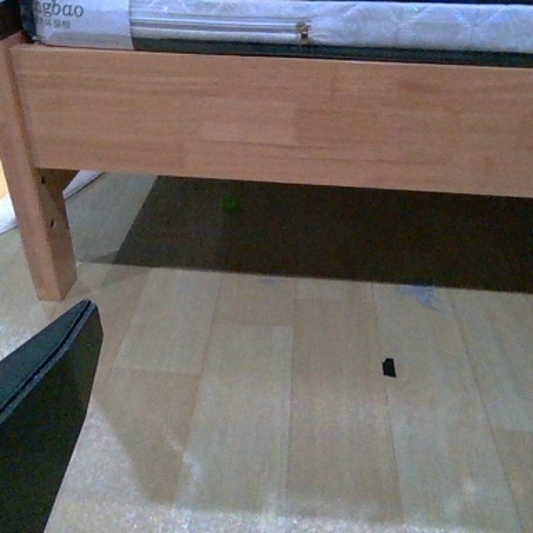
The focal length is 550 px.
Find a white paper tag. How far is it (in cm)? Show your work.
Location: (80, 8)
Opposite edges: (32, 6), (127, 12)
Apparent size = √((127 − 32)² + (12 − 6)²) = 95 px
Physical size ≈ 11.6 cm
Distance = focal length × physical size / apparent size = 550 × 11.6 / 95 = 67.2 cm
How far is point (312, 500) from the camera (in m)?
0.60
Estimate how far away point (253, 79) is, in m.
0.68
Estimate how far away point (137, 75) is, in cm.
68.4
